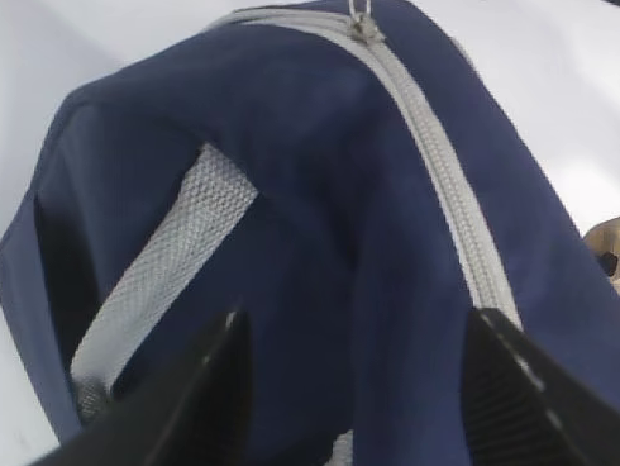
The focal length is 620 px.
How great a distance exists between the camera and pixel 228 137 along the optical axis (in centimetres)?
16.0

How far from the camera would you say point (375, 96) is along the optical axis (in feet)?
0.532

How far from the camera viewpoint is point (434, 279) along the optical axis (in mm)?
143

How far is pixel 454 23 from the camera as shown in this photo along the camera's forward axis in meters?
0.456

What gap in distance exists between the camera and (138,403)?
8.7cm

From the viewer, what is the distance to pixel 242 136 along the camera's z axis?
0.524 feet

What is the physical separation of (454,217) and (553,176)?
0.353m

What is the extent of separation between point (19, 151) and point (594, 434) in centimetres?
33.0

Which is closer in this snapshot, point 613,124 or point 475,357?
point 475,357

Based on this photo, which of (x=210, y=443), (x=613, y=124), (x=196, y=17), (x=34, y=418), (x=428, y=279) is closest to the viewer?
(x=210, y=443)

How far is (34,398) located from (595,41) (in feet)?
1.574

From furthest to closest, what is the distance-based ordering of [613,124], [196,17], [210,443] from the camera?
[613,124]
[196,17]
[210,443]

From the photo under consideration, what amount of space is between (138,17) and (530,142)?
290 millimetres

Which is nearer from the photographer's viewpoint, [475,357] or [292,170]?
[475,357]

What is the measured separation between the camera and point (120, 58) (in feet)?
1.205

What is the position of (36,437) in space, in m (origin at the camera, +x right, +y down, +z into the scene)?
(-0.131, 0.097, 0.317)

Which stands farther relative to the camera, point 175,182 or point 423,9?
point 423,9

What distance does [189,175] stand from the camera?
0.168m

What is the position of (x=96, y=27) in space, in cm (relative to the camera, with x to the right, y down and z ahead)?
(-12.4, -12.0, 36.5)

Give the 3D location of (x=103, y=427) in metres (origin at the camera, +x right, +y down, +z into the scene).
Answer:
(-0.025, 0.024, 0.081)

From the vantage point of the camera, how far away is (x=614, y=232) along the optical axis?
4.775 feet

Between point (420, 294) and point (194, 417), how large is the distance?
7.2 cm
